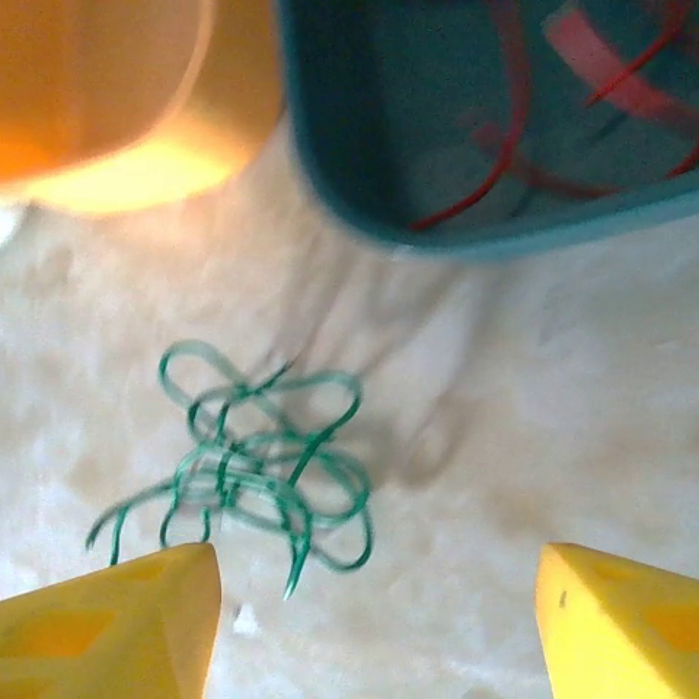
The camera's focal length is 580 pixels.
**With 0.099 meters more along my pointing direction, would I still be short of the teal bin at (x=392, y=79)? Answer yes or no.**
Yes.

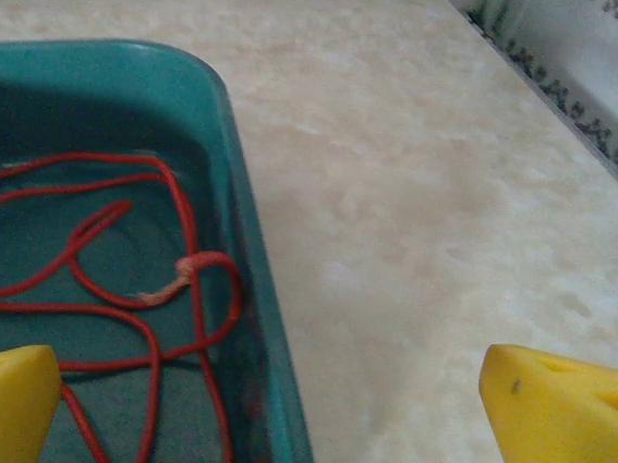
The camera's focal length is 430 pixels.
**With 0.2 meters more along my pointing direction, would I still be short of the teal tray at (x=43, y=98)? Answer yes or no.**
No.

